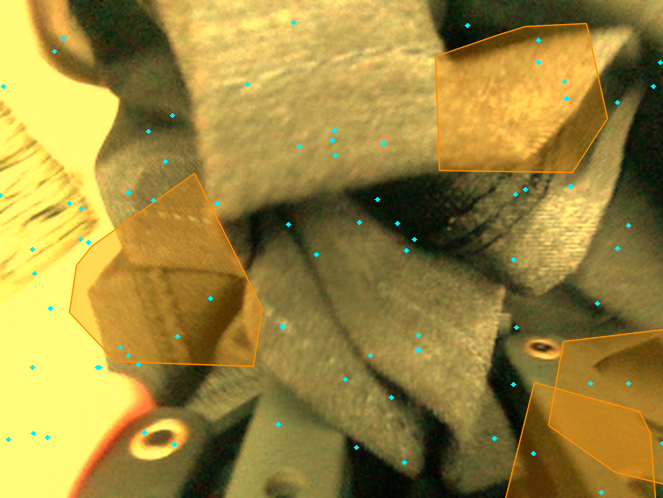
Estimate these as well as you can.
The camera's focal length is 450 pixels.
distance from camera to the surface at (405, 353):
63 mm
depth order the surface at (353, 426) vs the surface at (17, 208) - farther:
The surface at (17, 208)
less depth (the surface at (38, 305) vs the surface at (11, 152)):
The surface at (11, 152)
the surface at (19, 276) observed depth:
118 mm
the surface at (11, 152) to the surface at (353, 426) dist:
91 mm
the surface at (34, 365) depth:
115 mm
